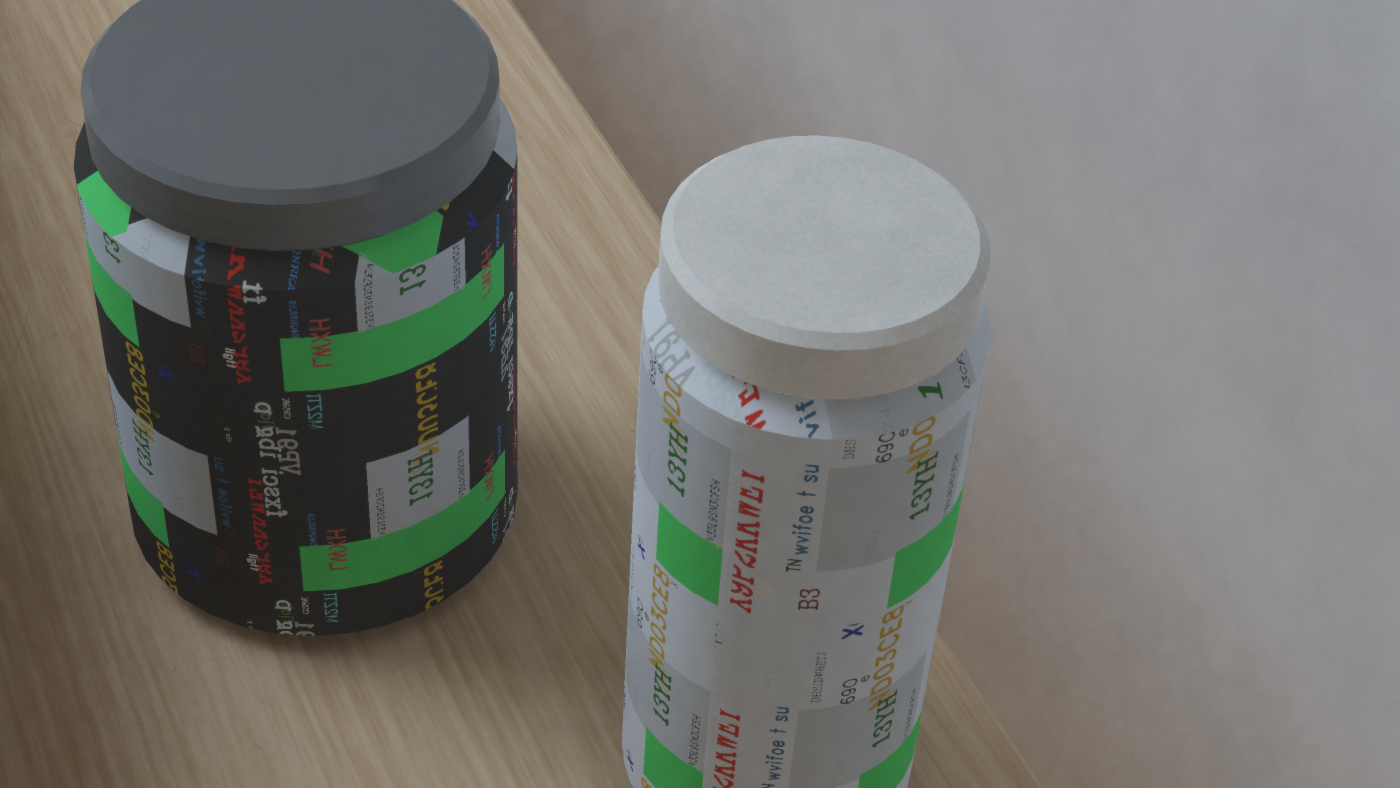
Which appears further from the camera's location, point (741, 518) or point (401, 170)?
point (401, 170)

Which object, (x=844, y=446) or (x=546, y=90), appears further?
(x=546, y=90)

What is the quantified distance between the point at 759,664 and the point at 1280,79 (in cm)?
31.2

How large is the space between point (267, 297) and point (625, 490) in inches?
5.36

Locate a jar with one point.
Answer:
(306,300)

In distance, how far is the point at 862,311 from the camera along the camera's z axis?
39.0 cm

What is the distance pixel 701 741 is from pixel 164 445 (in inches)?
5.04

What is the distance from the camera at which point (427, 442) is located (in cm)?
49.0

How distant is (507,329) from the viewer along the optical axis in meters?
0.500

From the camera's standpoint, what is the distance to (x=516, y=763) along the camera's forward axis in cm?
50.2

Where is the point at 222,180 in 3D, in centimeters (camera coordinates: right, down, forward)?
(-8.9, -4.0, 44.0)

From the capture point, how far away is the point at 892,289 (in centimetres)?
39.4

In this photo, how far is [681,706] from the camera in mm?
456

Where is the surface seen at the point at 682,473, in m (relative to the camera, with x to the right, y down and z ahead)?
(-0.003, 0.014, 0.416)

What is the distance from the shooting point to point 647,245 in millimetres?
628

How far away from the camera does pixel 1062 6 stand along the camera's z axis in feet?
2.526

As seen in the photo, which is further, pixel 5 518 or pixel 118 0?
pixel 118 0

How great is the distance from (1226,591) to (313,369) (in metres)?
0.398
